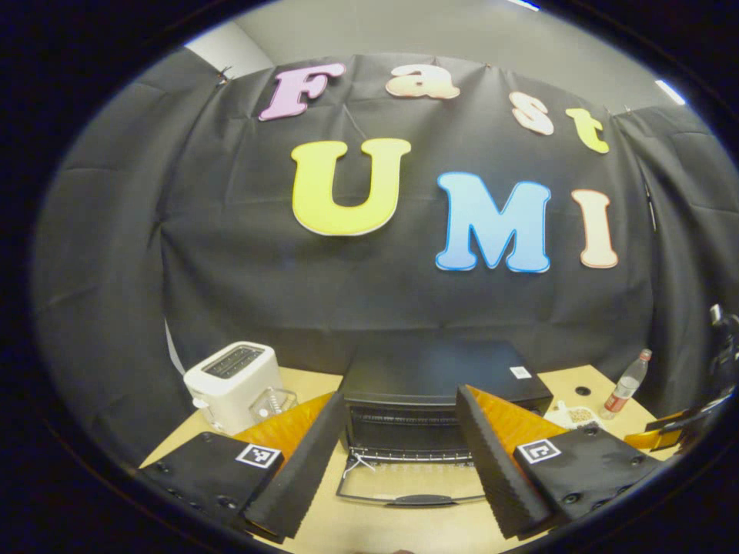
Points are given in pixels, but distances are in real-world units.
measured distance the spot at pixel (263, 220) to the spot at pixel (336, 207) = 9 in.
further back: the spot at pixel (416, 389) or the spot at pixel (590, 372) = The spot at pixel (590, 372).
lens-to-spot at pixel (460, 104) distance = 22 in.
depth to the spot at pixel (299, 254) = 26 in.
lens-to-spot at pixel (336, 207) distance = 25 in.
the spot at pixel (263, 220) distance to camera = 26 in.
